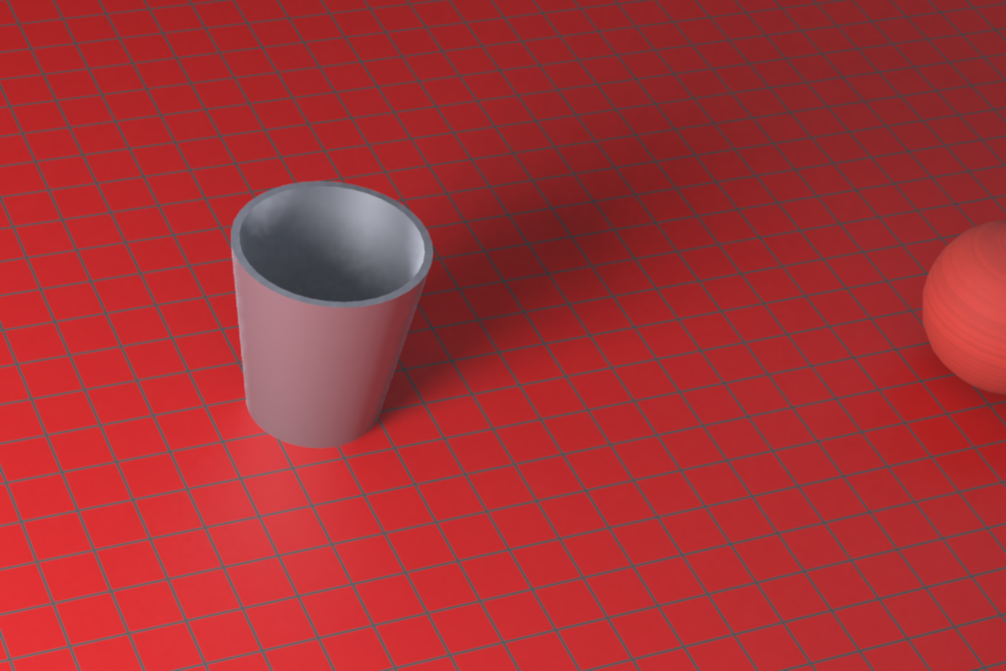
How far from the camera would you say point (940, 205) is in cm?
103.3

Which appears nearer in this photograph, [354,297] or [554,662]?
[554,662]

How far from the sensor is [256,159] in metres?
0.989

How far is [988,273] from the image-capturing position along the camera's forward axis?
2.959 feet

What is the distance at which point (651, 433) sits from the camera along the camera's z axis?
892 millimetres

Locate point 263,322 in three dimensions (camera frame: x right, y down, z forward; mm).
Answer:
(-83, -4, 821)

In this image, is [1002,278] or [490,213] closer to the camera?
[1002,278]

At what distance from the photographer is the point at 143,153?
0.981 m

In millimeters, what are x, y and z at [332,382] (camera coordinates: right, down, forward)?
(-60, 16, 834)

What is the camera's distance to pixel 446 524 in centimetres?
84.0

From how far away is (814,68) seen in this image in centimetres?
110.3

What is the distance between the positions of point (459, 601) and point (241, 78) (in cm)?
31.5

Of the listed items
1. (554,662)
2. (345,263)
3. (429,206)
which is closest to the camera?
(554,662)

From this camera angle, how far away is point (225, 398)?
874 mm

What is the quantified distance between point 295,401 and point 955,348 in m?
0.258

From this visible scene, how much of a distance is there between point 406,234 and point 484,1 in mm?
285

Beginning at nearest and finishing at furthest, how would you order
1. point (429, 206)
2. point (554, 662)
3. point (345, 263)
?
point (554, 662) < point (345, 263) < point (429, 206)

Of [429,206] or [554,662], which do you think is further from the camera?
[429,206]

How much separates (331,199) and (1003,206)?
0.334m

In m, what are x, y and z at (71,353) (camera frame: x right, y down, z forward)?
(-0.160, 0.007, 0.881)

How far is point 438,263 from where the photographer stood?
0.953 metres

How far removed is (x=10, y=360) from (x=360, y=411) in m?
0.133

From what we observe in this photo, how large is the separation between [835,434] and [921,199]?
0.170m
